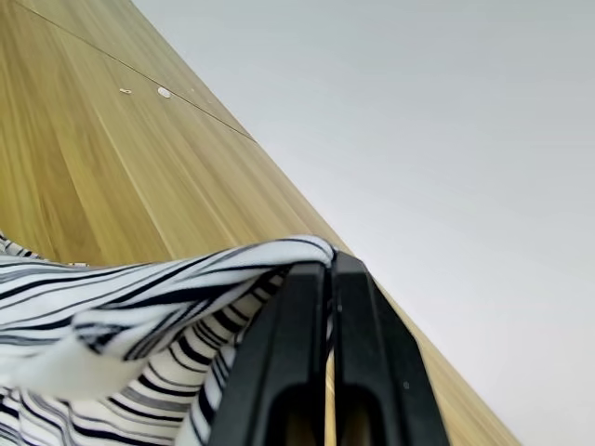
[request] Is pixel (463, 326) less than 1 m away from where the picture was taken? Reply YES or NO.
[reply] YES
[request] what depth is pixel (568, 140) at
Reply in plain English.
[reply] That's 0.448 m.
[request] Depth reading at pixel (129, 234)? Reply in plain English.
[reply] 0.274 m, roughly.
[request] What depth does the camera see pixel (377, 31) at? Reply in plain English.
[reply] 0.570 m, roughly.
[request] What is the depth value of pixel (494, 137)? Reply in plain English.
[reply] I'd say 0.497 m.
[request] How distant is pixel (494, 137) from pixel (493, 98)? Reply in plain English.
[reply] It comes to 0.066 m.
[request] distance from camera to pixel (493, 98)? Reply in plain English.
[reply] 0.490 m from the camera.
